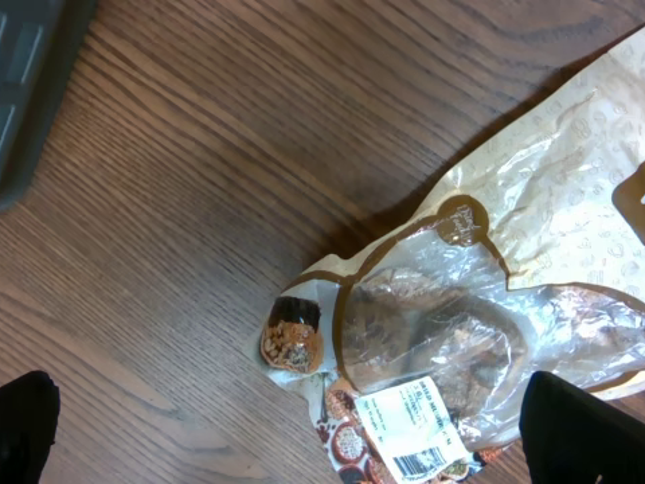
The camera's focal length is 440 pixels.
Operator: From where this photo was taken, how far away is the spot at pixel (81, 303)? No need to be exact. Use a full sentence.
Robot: By my estimate, the spot at pixel (81, 303) is 253 mm from the camera.
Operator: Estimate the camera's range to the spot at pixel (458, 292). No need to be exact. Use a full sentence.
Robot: The camera sees the spot at pixel (458, 292) at a depth of 203 mm.
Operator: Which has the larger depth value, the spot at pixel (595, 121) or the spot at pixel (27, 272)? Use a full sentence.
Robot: Of the two, the spot at pixel (595, 121) and the spot at pixel (27, 272), the farther is the spot at pixel (27, 272).
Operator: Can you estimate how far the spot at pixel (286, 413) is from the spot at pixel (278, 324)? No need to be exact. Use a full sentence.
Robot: distance from the spot at pixel (278, 324) to the spot at pixel (286, 413) is roughly 83 mm
